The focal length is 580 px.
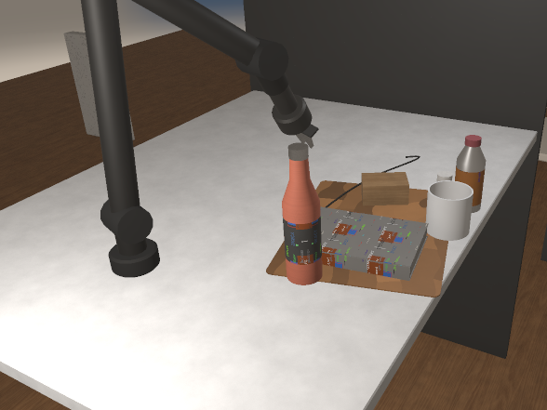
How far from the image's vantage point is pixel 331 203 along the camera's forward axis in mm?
1179

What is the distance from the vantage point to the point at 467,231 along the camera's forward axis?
1.03 m

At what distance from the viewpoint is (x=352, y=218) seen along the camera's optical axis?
106.7 centimetres

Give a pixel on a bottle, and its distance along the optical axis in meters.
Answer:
[301, 220], 0.886 meters

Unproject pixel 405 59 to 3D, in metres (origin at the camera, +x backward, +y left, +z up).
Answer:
(-1.584, -0.365, 0.405)

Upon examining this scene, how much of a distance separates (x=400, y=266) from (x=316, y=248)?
5.49 inches

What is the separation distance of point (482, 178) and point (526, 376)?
0.97m

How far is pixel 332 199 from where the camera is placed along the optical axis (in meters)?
1.20

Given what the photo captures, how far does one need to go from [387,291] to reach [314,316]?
0.13 meters

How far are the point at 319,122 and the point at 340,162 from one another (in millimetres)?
284

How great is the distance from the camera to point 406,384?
69.52 inches

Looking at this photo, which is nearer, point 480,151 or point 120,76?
point 120,76

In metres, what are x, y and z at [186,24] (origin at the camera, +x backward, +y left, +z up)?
(-0.888, 0.131, 0.273)

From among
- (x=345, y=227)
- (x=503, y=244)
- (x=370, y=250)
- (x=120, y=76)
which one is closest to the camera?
(x=120, y=76)

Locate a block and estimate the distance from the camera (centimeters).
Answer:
[384, 189], 114.6 centimeters

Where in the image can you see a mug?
(446, 212)

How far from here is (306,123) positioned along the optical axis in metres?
1.09

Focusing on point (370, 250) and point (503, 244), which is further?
point (503, 244)

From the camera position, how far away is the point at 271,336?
0.84 meters

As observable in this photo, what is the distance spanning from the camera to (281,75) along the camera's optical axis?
97.4 cm
